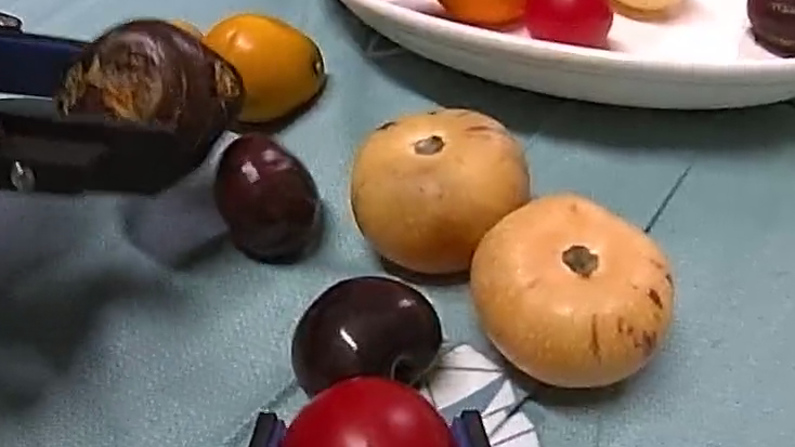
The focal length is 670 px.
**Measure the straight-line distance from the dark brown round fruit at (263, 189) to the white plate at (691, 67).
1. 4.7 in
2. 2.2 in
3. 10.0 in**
1. 4.7 in

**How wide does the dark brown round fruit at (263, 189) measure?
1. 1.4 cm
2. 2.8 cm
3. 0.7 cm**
2. 2.8 cm

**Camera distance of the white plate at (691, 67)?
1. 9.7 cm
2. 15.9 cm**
2. 15.9 cm

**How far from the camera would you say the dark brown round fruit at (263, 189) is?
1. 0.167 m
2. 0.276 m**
1. 0.167 m

